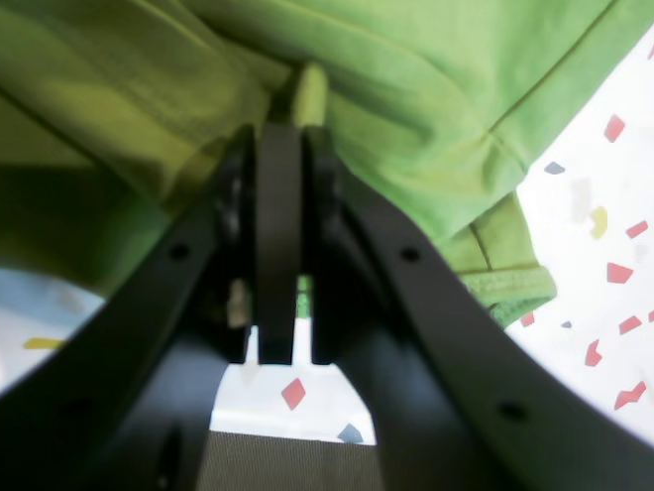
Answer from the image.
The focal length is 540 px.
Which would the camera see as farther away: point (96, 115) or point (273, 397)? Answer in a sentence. That's point (273, 397).
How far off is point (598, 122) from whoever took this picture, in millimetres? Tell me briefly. About 191 millimetres from the camera.
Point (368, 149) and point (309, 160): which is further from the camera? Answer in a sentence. I think point (368, 149).
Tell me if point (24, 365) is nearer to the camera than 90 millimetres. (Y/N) N.
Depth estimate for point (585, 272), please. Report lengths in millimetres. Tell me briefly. Roughly 214 millimetres.
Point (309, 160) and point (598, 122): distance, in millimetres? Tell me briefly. 134 millimetres
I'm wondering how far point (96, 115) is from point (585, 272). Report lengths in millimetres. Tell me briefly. About 182 millimetres.
